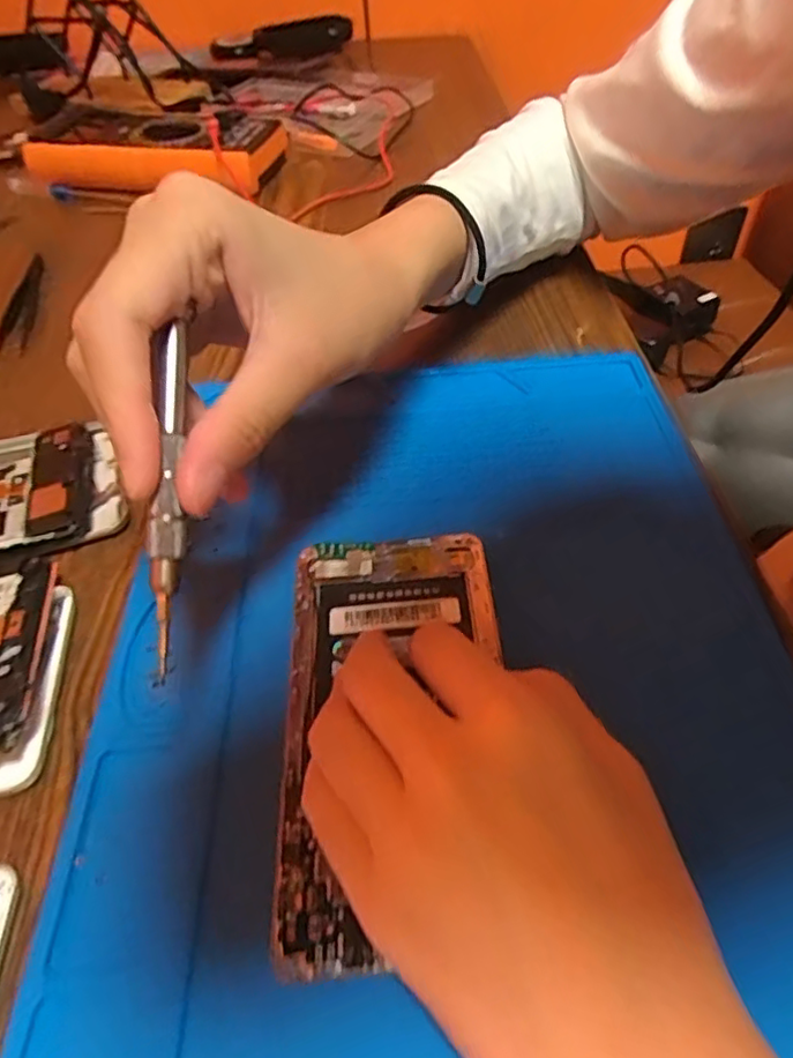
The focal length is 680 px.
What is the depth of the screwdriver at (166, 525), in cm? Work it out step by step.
Edges: (169, 324), (166, 675)
Physical size across the line of sight ≈ 9.3 cm
Size in the image = √((169 - 166)² + (675 - 324)²) = 351 px
Distance = focal length · physical size / size in the image = 680 · 9.3 / 351 = 18.0 cm
